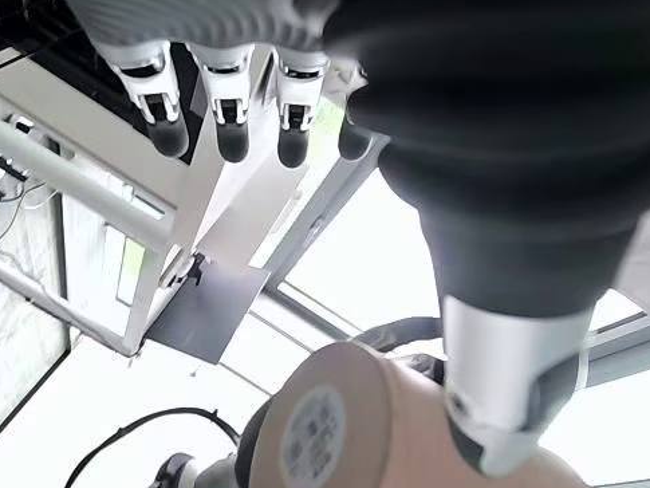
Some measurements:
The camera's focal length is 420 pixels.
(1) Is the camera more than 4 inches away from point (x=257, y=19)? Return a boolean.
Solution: False
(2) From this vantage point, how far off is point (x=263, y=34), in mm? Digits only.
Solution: 82
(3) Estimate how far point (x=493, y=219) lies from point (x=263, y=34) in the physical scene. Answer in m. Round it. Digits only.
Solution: 0.06
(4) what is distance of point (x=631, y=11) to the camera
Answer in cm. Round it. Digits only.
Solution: 4
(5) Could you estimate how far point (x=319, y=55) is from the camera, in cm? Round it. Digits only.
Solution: 12
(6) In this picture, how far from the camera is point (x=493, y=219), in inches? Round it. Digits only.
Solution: 2
